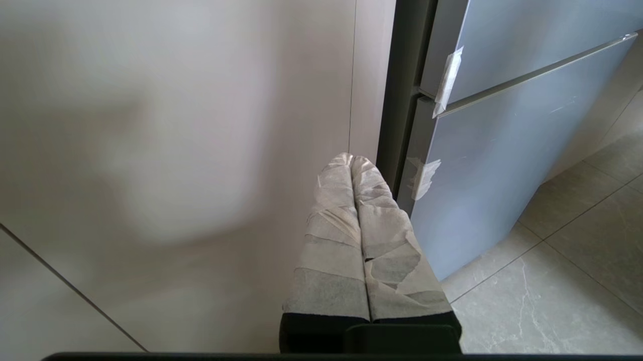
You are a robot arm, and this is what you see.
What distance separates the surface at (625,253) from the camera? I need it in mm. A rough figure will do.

1222 mm

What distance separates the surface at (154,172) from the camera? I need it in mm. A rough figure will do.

405 mm

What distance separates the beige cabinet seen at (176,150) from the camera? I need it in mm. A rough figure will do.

402 mm

